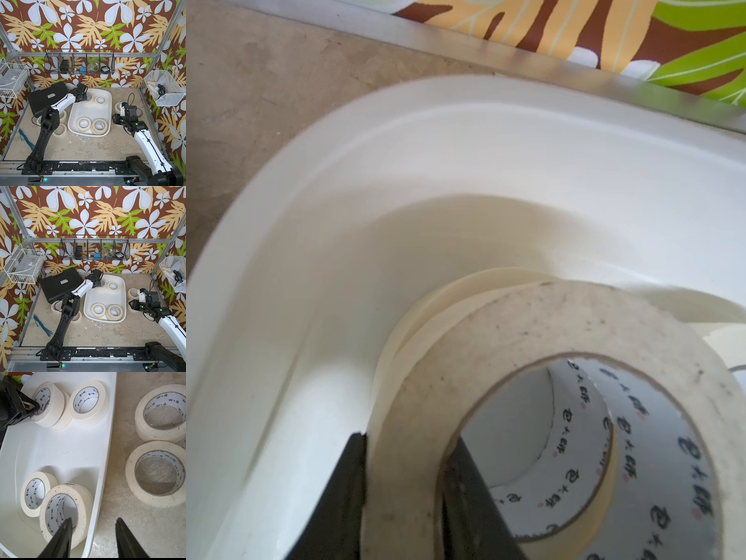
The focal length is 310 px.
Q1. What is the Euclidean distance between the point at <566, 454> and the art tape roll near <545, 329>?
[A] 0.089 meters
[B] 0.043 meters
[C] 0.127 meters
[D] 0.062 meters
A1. [A] 0.089 meters

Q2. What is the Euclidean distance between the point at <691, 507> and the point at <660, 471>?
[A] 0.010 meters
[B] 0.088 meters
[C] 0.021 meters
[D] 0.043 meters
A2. [A] 0.010 meters

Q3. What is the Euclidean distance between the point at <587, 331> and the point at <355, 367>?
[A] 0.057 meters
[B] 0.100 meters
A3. [B] 0.100 meters

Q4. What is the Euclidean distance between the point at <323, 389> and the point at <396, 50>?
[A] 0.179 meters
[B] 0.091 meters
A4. [A] 0.179 meters

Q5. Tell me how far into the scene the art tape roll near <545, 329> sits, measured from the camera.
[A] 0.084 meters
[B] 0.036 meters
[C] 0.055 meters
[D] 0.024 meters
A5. [A] 0.084 meters

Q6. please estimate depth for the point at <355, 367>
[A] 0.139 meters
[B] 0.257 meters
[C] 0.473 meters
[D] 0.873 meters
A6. [A] 0.139 meters

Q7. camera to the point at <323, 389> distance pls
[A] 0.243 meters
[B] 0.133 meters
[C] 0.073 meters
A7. [B] 0.133 meters

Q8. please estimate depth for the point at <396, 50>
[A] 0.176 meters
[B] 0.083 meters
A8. [A] 0.176 meters

